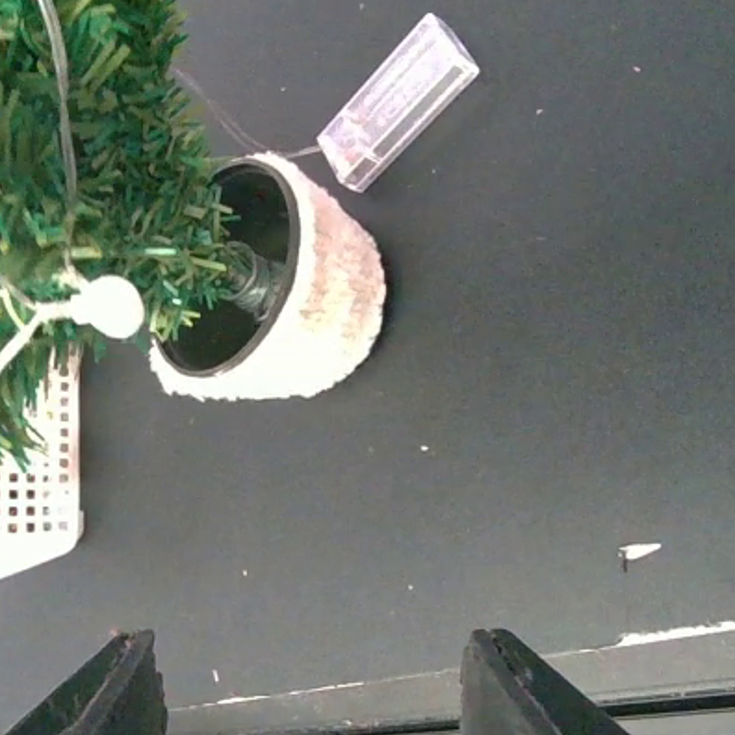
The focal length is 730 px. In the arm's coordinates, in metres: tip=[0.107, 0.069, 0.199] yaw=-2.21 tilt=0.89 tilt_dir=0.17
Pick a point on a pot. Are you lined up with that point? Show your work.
Pot: pixel (288, 348)
Going straight down, the gripper lands at: (706, 564)
Gap right in the picture ≈ -0.125 m
Gap up in the picture ≈ 0.081 m
Picture right, in the arm's axes = (cos(yaw), sin(yaw)) = (cos(-2.21), sin(-2.21)) = (-0.597, -0.803)
Picture up, in the arm's axes = (-sin(yaw), cos(yaw)) = (0.803, -0.597)
Move = gap right × picture right + gap up × picture up = -0.125 × (-0.597, -0.803) + 0.081 × (0.803, -0.597) = (0.140, 0.052) m
New position = tip + move = (0.107, 0.069) + (0.140, 0.052) = (0.247, 0.121) m
Length of the move = √(0.140² + 0.052²) = 0.149 m
Lined up (within 0.02 m)? 0.149 ≥ 0.02, so no
